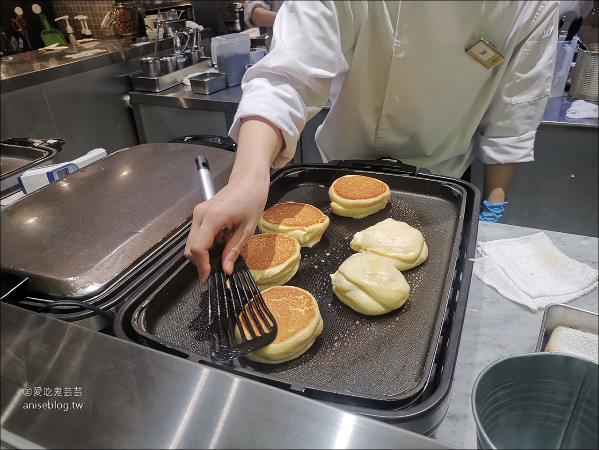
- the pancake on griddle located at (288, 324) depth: 55.0 cm
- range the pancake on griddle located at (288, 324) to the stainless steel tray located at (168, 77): 130.6 cm
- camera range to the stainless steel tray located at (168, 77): 163.5 cm
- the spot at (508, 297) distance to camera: 62.7 cm
